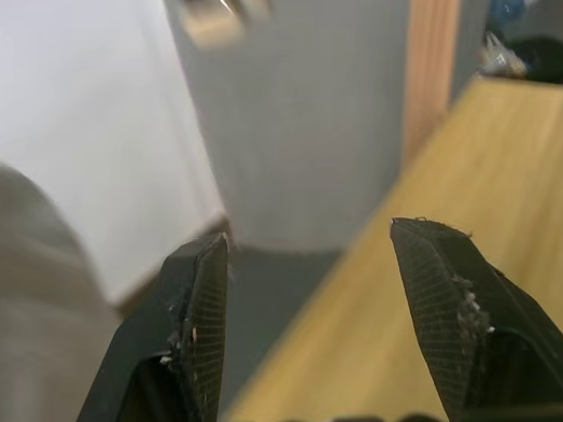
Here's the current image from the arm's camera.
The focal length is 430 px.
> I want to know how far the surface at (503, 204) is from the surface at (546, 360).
32.6 cm.
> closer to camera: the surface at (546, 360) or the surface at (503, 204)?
The surface at (546, 360).
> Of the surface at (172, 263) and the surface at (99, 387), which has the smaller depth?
The surface at (99, 387).
